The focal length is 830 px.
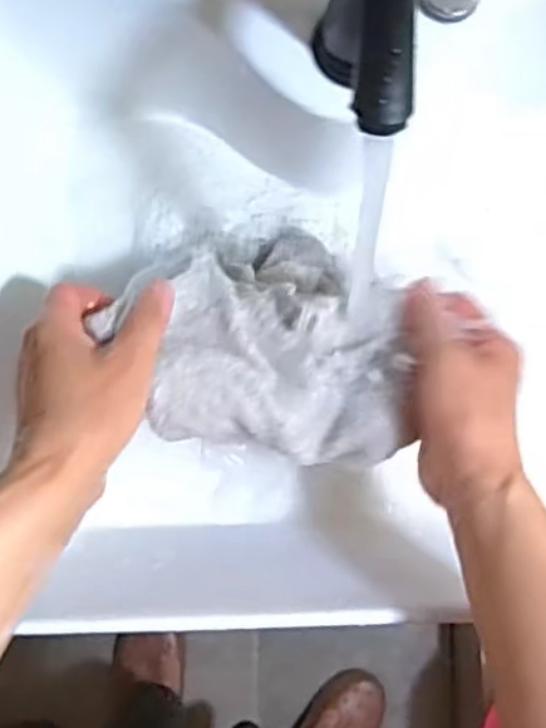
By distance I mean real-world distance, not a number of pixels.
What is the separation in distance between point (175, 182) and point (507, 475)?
30.1 cm

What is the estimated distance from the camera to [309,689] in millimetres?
1211

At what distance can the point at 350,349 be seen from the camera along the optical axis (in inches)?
18.45

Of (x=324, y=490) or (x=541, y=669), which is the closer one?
(x=541, y=669)

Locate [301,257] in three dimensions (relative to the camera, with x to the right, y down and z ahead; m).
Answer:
(0.020, -0.071, 0.554)

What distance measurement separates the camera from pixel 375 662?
1.200m

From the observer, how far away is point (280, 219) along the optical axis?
1.865ft

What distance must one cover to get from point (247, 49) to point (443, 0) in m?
0.117

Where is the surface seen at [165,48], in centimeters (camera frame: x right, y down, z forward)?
(-6.5, -19.3, 51.6)

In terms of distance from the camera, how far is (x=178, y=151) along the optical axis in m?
0.569

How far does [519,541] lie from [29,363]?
0.847ft

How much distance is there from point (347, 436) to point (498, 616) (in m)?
0.130

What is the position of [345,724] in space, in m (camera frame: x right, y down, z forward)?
(0.103, 0.503, 1.150)

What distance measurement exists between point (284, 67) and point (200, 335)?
16.1 cm

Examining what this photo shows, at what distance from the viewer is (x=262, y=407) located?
17.82 inches

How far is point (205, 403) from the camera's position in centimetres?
44.9

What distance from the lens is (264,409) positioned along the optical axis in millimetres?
452

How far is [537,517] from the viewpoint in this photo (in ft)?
1.297

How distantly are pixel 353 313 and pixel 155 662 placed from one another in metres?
0.855

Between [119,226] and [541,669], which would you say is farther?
[119,226]
